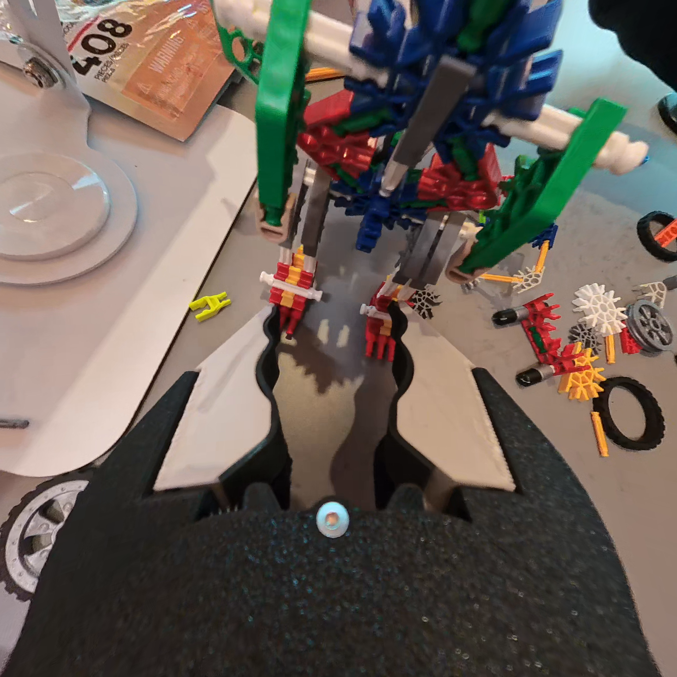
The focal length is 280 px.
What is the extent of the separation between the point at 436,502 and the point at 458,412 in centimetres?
2.4

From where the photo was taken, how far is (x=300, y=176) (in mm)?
98

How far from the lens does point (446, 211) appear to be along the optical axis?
9.4 cm

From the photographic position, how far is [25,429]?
121 millimetres

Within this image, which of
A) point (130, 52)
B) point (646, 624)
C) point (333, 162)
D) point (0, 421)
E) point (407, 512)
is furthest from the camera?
point (130, 52)

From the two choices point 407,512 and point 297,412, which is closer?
point 407,512

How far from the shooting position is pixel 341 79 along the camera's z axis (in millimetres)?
220

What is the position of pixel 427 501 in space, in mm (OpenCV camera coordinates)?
(21, 39, 67)

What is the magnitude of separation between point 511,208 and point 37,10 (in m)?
0.217

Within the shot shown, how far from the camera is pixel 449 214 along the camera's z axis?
9.8 cm

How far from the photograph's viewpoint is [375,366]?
16.1 centimetres

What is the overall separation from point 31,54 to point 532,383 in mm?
320

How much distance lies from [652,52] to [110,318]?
0.396 meters

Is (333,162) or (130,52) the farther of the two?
(130,52)

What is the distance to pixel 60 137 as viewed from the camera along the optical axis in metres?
0.156

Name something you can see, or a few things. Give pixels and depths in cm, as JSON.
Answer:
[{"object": "grey wheel", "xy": [648, 326], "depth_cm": 19.8}, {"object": "yellow clip", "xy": [210, 302], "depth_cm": 14.9}, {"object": "black tyre", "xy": [628, 414], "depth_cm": 18.3}, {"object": "printed bag", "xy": [153, 69], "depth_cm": 17.3}]

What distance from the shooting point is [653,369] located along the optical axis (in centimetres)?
19.7

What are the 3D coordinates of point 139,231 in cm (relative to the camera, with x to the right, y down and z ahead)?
(-10.8, -5.8, 15.4)
